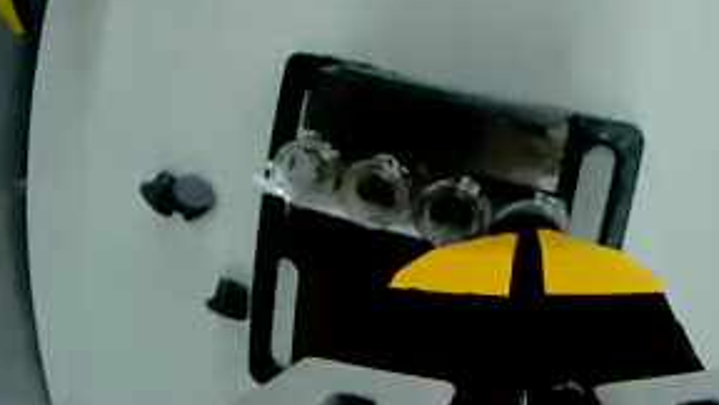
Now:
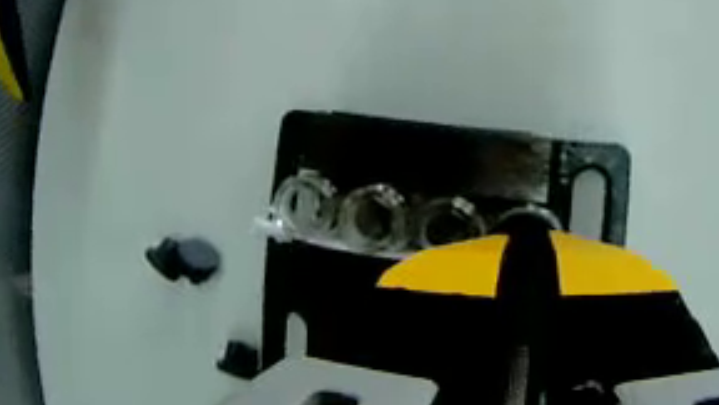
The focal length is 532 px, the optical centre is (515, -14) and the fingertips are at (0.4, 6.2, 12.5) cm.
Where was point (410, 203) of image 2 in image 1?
[414, 175]
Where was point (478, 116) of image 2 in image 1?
[489, 82]
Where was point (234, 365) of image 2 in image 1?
[224, 304]
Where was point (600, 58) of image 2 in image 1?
[622, 33]
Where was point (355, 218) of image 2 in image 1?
[357, 187]
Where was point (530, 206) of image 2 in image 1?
[537, 197]
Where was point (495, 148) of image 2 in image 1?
[502, 129]
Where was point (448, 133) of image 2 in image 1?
[455, 104]
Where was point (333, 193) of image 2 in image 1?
[334, 158]
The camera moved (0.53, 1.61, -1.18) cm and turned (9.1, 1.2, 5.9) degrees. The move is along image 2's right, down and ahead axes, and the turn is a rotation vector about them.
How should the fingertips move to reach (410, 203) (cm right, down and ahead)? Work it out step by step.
Match in image 1: (414, 175)
Lens distortion: large, but it mostly cancels out here
Corrected for the turn = (414, 175) rotated by (-9.1, -1.2, -5.9) degrees = (420, 289)
Disparity in y = 289 − 203 = 86 px
Pixels from centre = 289 − (-14) = 303 px
Depth = (focal length × move down − pixels from centre × move ahead) ÷ disparity = (532 × 1.61 − 303 × (-1.18)) ÷ 86 = (856.52 − (-357.54)) ÷ 86 = 1214.06 ÷ 86 = 14.1 cm
Right of the camera ≈ -3.0 cm
Down from the camera ≈ 6.2 cm
Offset = (right, down, depth) − fingertips = (-3.0, 6.2, 14.1) − (0.4, 6.2, 12.5) = (-3.4, 0.0, 1.6) cm
Between the fingers? no
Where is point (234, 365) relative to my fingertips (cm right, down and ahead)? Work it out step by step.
Match in image 1: (224, 304)
Lens distortion: too large to triangulate
Depth ≈ 15.4 cm
Right of the camera ≈ -11.6 cm
Down from the camera ≈ 15.5 cm
Offset = (right, down, depth) − fingertips = (-11.6, 15.5, 15.4) − (0.4, 6.2, 12.5) = (-12.0, 9.3, 2.9) cm
Between the fingers? no
